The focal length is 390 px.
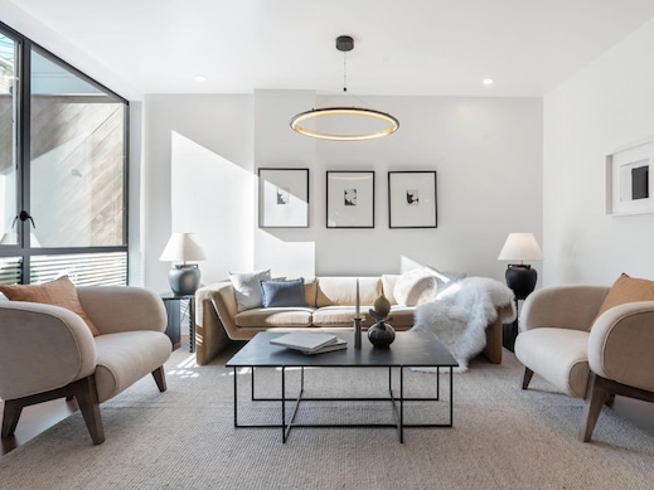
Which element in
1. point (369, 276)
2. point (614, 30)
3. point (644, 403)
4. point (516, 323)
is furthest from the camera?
point (369, 276)

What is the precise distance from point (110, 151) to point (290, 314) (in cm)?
263

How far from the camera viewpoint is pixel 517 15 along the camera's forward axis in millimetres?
2660

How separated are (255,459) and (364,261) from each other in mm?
2696

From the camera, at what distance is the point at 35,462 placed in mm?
1945

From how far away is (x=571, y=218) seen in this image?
3722mm

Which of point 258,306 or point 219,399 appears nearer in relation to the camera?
point 219,399

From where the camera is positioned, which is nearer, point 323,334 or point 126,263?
point 323,334

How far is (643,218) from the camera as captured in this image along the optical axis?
275 cm

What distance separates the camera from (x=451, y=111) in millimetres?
4284

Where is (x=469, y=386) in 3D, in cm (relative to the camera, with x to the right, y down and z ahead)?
(101, 100, 270)

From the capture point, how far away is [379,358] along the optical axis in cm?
208

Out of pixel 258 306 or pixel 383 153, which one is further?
pixel 383 153

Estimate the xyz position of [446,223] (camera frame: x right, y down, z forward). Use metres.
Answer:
(1.36, -0.24, 4.31)

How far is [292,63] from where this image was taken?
357cm

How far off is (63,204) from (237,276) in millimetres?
1611

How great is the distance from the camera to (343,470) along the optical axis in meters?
1.76

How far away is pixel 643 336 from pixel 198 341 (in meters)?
3.07

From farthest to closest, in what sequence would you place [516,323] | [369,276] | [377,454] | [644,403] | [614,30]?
[369,276] → [516,323] → [614,30] → [644,403] → [377,454]

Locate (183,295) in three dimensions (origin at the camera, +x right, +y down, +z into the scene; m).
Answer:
(-1.36, 0.48, 3.87)

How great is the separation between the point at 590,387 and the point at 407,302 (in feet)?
5.86

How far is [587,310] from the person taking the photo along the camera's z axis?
2546 millimetres

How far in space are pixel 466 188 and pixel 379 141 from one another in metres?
1.12
